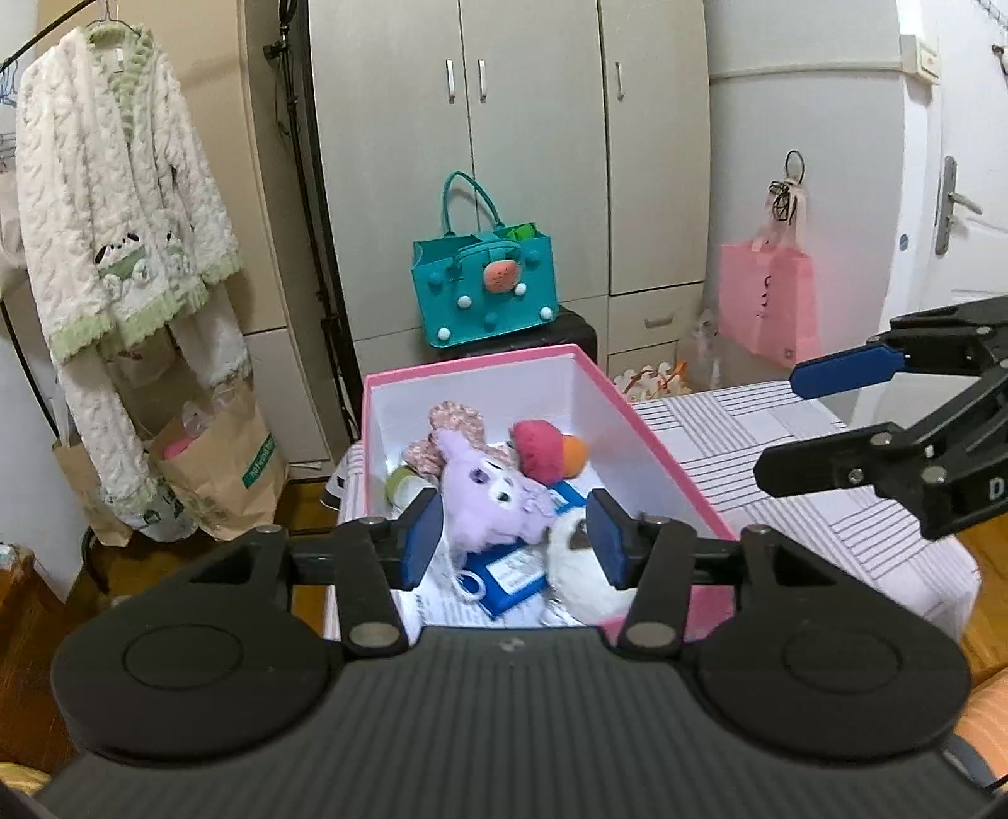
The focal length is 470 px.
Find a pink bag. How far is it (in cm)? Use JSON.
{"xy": [768, 280], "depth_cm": 96.6}
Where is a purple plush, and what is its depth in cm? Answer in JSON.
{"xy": [491, 504], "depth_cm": 30.1}
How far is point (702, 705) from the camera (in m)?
0.042
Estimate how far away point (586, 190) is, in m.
1.079
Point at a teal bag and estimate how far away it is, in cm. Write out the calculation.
Position in the image: (481, 285)
Endpoints: (412, 268), (549, 237)
Size in the image = sqrt((549 - 412)^2 + (268 - 237)^2) = 140 px
True size: about 28.1 cm
Depth = focal length * true size / size in the image = 470 * 28.1 / 140 = 94.3 cm
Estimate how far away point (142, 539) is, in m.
1.106
